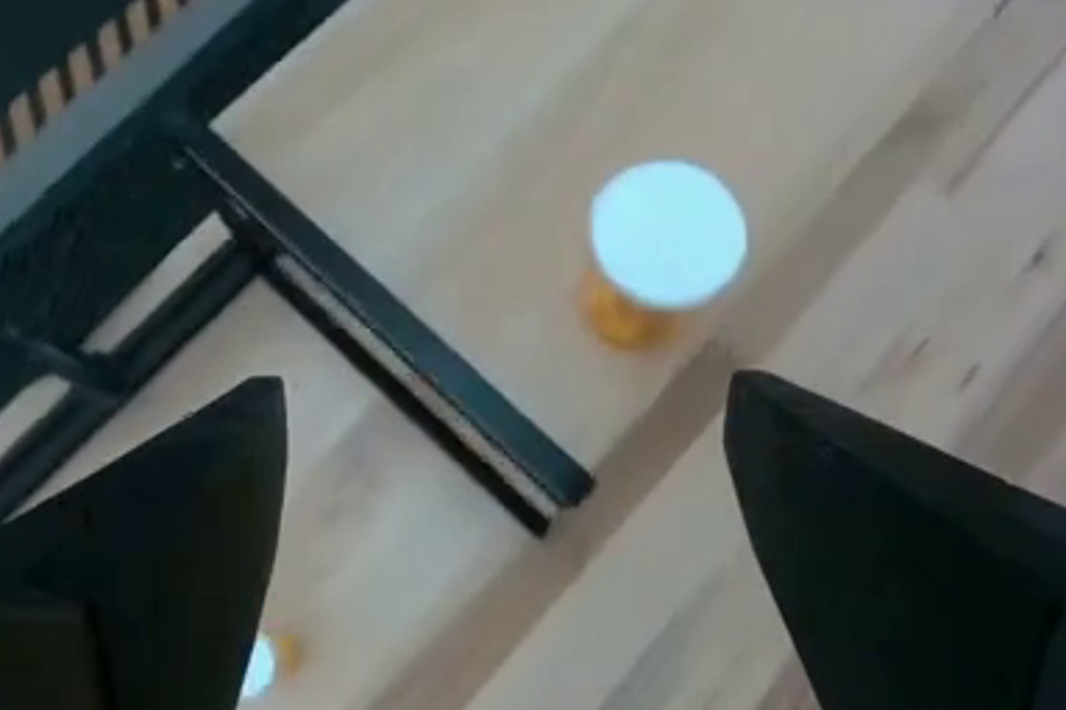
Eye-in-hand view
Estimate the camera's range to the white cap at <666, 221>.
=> Depth: 266mm.
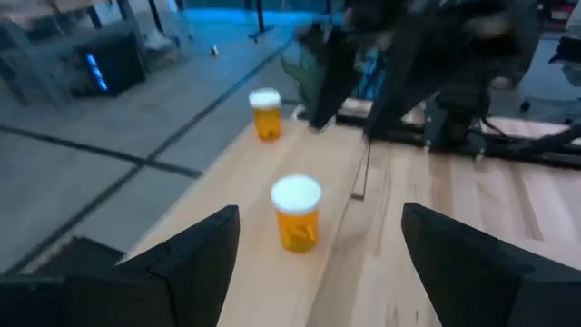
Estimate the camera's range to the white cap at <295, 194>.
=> Depth: 267mm.
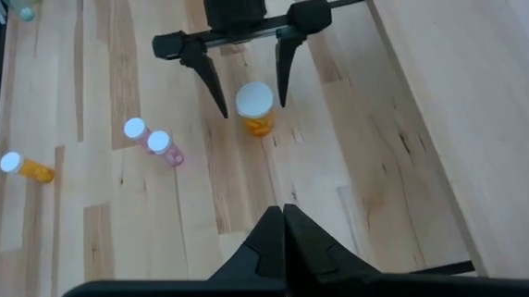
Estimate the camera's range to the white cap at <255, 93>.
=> Depth: 352mm.
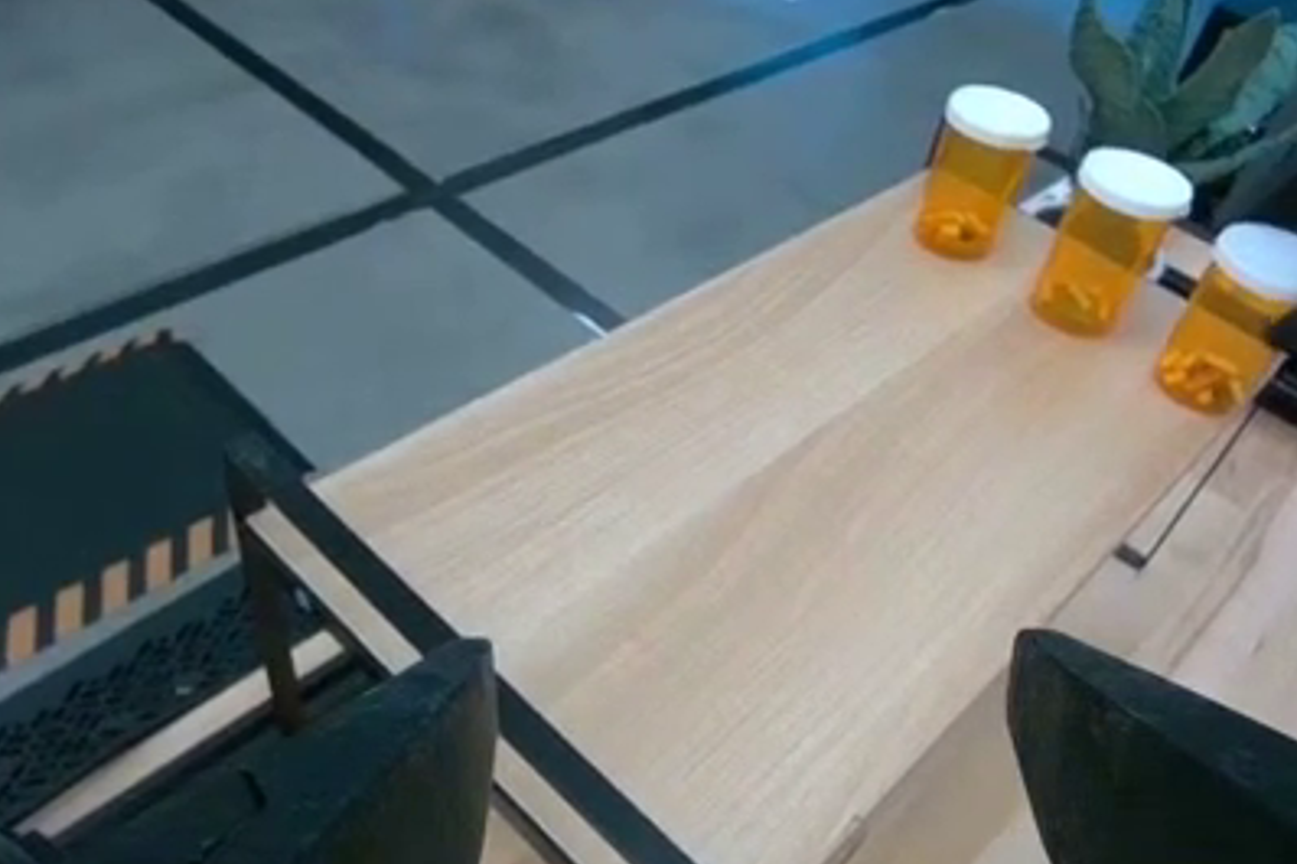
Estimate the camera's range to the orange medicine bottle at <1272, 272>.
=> Depth: 400mm.
